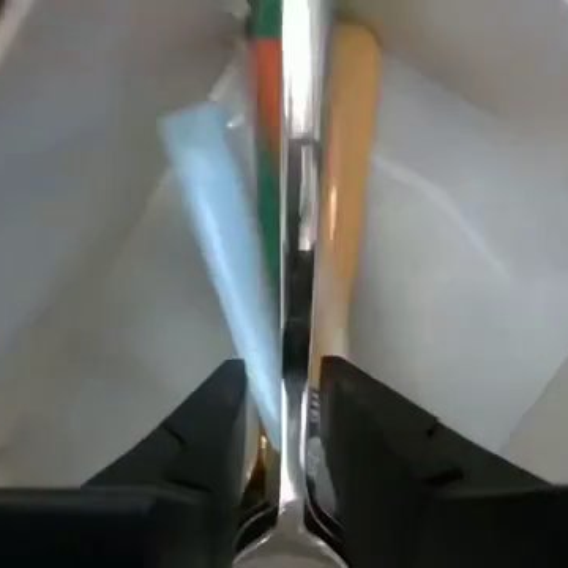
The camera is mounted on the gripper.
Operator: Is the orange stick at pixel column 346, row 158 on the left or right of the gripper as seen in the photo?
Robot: right
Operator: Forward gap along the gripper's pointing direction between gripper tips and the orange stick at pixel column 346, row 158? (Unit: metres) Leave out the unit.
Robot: 0.040
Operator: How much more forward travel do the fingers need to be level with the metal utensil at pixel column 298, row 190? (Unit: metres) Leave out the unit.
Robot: 0.019
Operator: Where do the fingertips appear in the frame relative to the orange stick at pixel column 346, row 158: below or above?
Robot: below
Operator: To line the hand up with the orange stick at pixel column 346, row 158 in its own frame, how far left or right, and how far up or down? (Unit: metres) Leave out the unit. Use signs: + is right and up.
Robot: [0.018, 0.042]
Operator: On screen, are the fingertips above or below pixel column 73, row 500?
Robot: above
